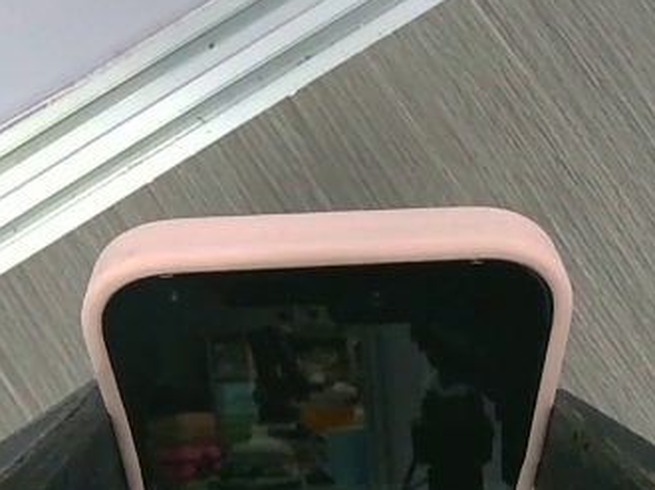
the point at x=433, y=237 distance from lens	0.11 metres
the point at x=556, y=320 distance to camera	0.12 metres
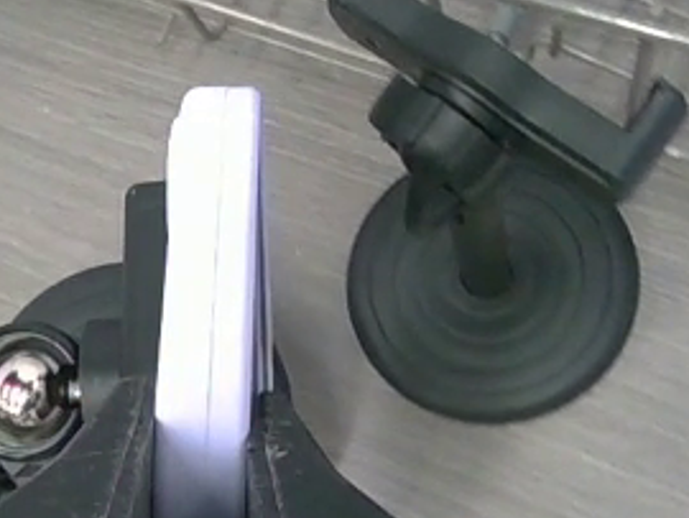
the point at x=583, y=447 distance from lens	0.39 metres
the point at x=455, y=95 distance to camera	0.21 metres
